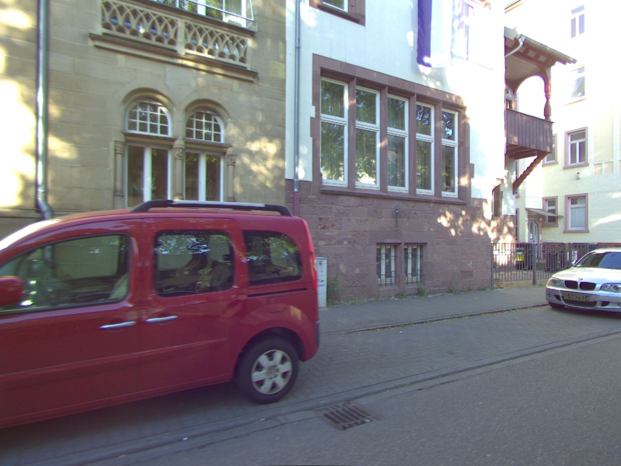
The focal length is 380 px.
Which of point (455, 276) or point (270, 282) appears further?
point (455, 276)

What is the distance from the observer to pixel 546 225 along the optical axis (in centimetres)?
2565

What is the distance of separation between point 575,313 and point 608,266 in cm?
152

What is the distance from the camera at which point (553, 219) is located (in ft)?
82.9

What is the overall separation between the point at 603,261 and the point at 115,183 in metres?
11.6

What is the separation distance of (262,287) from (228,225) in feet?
2.13

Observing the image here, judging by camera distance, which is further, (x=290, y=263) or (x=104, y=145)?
(x=104, y=145)

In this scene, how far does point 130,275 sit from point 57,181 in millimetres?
3983

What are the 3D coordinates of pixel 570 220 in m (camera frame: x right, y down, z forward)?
(16.75, -0.75, 24.59)

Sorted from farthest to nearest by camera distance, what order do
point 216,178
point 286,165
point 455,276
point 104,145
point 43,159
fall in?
point 455,276
point 286,165
point 216,178
point 104,145
point 43,159

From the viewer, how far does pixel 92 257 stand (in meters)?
3.03

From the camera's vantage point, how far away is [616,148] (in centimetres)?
2235

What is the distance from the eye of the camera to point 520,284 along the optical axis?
12.0 meters

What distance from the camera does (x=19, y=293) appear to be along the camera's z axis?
9.00ft

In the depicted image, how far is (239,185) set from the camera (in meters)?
7.51

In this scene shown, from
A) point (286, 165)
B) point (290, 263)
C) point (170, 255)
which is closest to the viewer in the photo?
point (170, 255)

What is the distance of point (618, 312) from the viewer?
7.91 meters

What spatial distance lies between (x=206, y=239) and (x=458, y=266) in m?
8.97

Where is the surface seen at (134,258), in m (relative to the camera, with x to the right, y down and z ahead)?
(-1.44, 0.20, 3.12)

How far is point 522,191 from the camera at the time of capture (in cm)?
2512

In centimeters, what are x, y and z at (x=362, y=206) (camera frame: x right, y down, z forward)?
(122, -60, 898)

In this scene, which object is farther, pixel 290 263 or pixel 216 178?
pixel 216 178

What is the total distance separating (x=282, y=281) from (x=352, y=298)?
5.25 m
